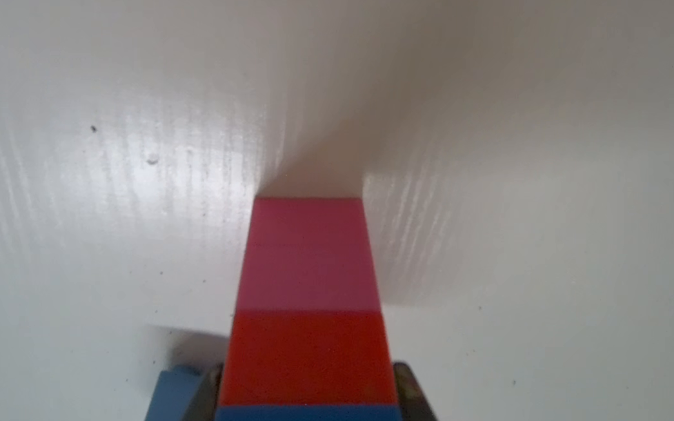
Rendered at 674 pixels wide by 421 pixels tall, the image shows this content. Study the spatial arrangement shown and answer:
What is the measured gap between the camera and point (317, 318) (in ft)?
0.323

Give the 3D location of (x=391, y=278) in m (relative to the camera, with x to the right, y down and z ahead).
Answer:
(0.017, 0.019, 0.143)

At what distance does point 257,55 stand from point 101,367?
0.118 metres

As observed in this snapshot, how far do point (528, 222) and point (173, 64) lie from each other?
109 millimetres

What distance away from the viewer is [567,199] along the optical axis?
13.3 cm

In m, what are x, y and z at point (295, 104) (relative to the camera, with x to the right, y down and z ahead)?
(-0.011, -0.025, 0.107)

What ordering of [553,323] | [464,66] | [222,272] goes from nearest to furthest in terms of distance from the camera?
1. [464,66]
2. [222,272]
3. [553,323]

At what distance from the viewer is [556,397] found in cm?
18.4

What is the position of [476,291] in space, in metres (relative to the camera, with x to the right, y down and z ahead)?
(0.045, 0.024, 0.150)

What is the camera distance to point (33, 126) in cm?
10.2

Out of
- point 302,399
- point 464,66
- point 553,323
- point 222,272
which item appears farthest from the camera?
point 553,323

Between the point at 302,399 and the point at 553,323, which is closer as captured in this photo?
the point at 302,399

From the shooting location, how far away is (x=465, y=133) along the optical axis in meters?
0.117

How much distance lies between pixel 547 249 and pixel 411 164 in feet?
0.178

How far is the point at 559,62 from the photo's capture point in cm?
10.9

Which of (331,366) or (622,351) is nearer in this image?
(331,366)

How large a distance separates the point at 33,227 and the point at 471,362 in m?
0.150

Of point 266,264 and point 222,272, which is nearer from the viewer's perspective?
point 266,264

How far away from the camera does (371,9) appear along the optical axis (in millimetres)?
96

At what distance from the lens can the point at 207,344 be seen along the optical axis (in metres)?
0.151

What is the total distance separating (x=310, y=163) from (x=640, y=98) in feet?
0.286

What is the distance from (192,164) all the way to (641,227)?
13.4cm

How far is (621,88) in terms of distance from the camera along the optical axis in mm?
115
